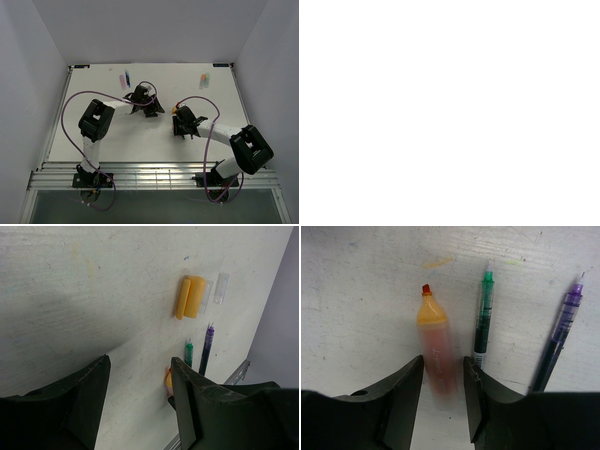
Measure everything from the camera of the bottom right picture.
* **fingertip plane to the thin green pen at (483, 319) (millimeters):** 12
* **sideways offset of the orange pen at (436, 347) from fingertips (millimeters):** left: 4
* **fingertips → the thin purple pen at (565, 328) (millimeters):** 92
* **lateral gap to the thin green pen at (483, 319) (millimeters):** right: 29
